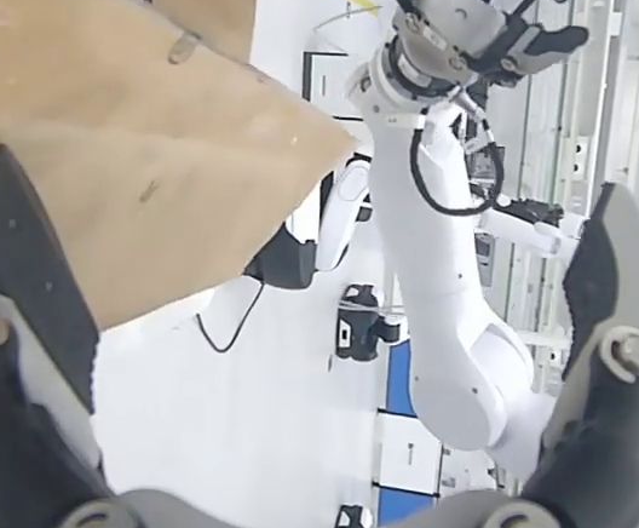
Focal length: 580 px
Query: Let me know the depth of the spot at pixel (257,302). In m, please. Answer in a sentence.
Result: From the viewpoint of this photo, the spot at pixel (257,302) is 2.991 metres away.
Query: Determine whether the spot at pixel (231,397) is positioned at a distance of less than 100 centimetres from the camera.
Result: No
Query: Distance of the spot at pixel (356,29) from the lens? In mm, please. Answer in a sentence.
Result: The spot at pixel (356,29) lies at roughly 4353 millimetres from the camera.
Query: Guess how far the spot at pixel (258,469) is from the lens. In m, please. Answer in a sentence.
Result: The spot at pixel (258,469) appears at a camera distance of 3.368 metres.
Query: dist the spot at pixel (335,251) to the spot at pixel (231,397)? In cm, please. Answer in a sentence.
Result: The vector from the spot at pixel (335,251) to the spot at pixel (231,397) has a length of 90.0 centimetres.
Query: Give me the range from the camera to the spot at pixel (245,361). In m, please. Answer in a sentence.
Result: The z-distance from the camera to the spot at pixel (245,361) is 2.926 metres.
